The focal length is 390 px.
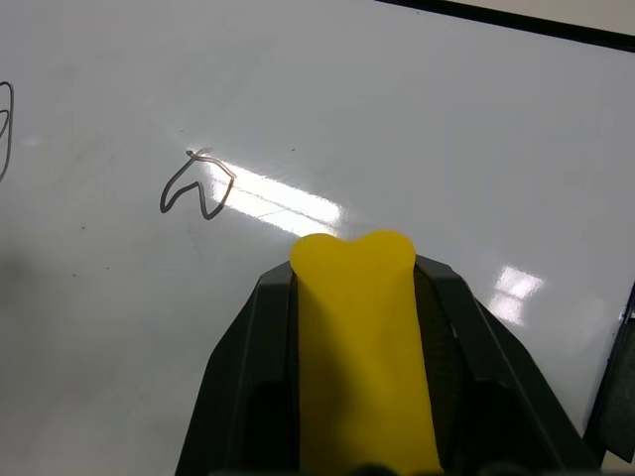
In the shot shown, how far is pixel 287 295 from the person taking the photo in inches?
3.10

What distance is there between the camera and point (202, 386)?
0.210 ft

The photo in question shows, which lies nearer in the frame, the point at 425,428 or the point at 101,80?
the point at 425,428

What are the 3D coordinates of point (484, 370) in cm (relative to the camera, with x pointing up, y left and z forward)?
(-2.1, -2.7, 6.2)

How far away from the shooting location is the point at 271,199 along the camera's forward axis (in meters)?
0.128

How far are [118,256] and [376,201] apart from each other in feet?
0.295

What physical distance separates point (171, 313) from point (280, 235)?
43 mm

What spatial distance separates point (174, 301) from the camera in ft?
0.415

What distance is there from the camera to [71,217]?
14.3cm

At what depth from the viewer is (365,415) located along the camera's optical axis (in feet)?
0.265

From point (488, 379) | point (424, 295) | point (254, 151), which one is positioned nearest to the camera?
point (488, 379)

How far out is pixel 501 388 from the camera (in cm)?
6.1

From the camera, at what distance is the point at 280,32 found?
0.141m

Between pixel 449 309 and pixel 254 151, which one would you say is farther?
pixel 254 151

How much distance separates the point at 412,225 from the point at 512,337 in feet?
0.172

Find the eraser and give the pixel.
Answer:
(362, 348)

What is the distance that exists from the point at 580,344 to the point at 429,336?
0.161 ft

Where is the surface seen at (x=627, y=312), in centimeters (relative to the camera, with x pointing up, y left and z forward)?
(-1.9, -8.1, 9.9)
